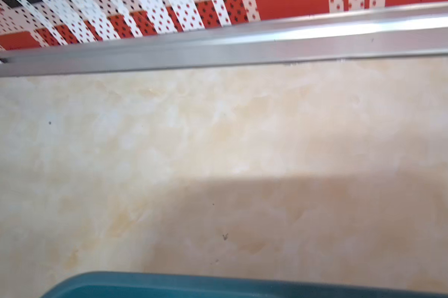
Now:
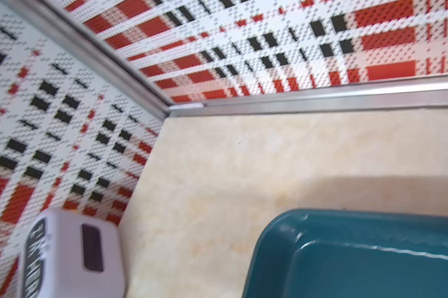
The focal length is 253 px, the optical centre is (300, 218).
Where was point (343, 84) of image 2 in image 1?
[223, 25]
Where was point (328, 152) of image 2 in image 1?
[196, 136]
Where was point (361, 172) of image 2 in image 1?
[251, 171]
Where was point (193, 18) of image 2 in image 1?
out of view
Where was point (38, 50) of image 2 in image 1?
out of view
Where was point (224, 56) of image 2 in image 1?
out of view
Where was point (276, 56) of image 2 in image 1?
out of view
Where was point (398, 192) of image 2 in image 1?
[312, 204]
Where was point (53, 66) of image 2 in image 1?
out of view
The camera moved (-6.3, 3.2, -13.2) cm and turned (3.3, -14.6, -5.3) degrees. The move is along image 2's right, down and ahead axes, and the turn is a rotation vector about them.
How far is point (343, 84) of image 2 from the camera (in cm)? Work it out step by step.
Same point in image 1: (223, 25)
Lens distortion: small, but non-square pixels can throw off triangulation
Depth by eye ≈ 40.7 cm
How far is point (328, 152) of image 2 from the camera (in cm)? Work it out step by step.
Same point in image 1: (196, 136)
Lens distortion: small, but non-square pixels can throw off triangulation
Depth by eye ≈ 35.3 cm
